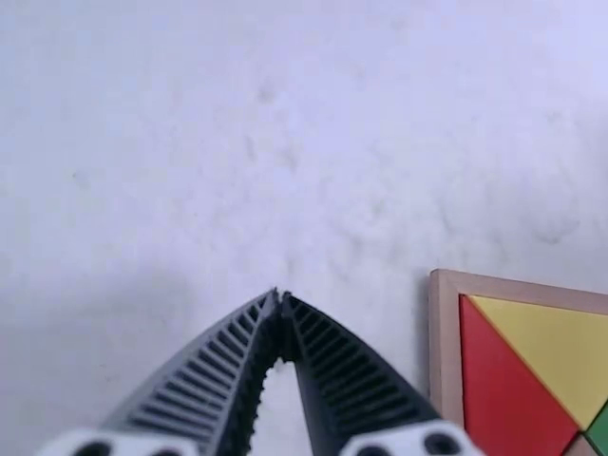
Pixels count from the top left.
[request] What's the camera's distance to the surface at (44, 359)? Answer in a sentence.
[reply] It's 13.7 cm away.
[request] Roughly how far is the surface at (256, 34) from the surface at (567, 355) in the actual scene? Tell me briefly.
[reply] roughly 18.4 cm
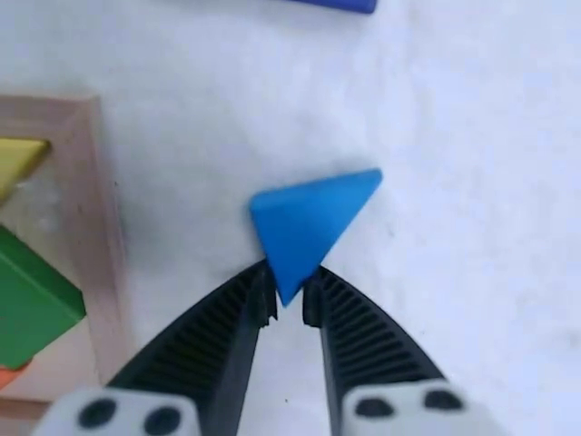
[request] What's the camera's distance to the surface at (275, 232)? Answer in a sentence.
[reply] It's 10.9 cm away.
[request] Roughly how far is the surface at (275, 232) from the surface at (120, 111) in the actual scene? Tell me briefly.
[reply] roughly 5.0 cm
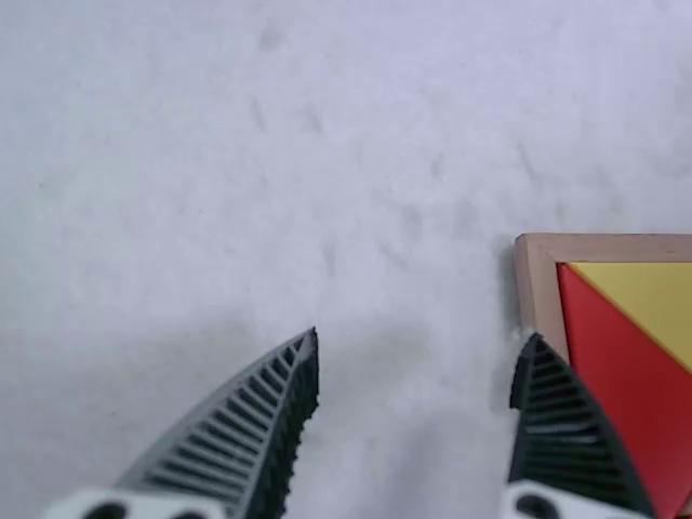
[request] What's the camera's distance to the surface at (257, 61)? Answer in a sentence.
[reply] It's 15.7 cm away.
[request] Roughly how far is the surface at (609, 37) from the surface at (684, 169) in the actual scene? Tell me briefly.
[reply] roughly 5.2 cm
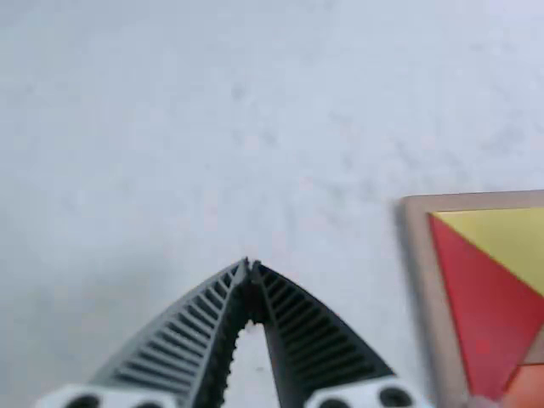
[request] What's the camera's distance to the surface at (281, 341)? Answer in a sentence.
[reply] It's 9.8 cm away.
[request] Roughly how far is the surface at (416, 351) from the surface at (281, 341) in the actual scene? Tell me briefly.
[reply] roughly 10.9 cm
